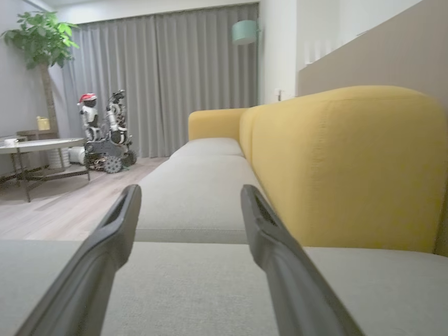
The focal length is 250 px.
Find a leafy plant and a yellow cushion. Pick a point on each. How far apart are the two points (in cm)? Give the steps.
Leafy plant: at (41, 36), depth ~ 295.3 cm
Yellow cushion: at (350, 144), depth ~ 54.1 cm
Difference in the image plane ~ 257.5 cm
Depth difference = 295.3 - 54.1 = 241.2 cm
Distance = sqrt(difference in the image plane**2 + depth difference**2) = sqrt(257.5**2 + 241.2**2) = 352.8 cm
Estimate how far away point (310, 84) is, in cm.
149.7
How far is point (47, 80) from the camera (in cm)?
322.1
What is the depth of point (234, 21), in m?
3.455
